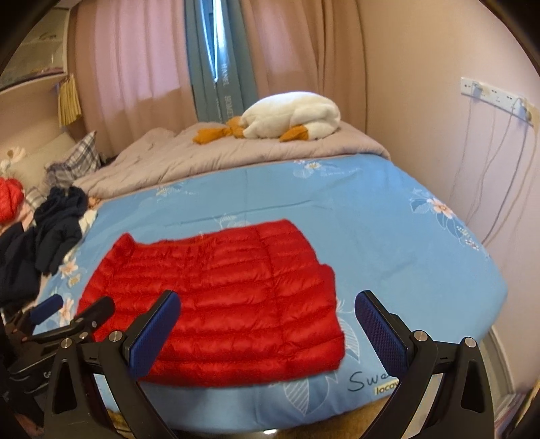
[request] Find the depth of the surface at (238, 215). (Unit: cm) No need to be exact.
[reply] 54 cm.
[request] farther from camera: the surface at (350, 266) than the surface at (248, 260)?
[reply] Yes.
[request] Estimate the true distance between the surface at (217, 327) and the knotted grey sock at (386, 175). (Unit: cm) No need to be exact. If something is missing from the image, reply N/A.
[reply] N/A
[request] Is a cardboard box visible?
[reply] No.
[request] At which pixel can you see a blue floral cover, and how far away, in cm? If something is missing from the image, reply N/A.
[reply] (388, 236), 41 cm
